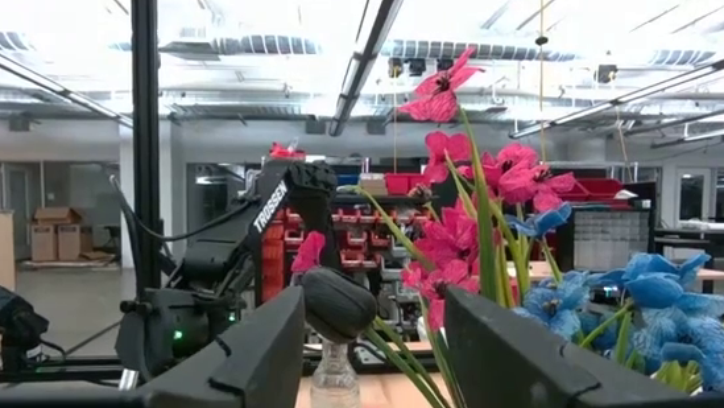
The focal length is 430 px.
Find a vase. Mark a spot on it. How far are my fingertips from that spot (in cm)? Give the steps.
Where the fingertips would meet: at (372, 303), depth ≈ 10.9 cm
Vase: at (334, 392), depth ≈ 59.9 cm
Ahead = object depth - fingertip depth = 59.9 - 10.9 = 49.0 cm
Right of the fingertips ≈ -0.6 cm
Down from the fingertips ≈ 21.0 cm
Straight-line distance = sqrt(ahead^2 + right^2 + down^2) = sqrt(49.0^2 + (-0.6)^2 + 21.0^2) = 53.3 cm
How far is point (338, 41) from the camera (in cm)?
362.4
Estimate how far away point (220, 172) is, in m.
5.169
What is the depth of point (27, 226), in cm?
521.9
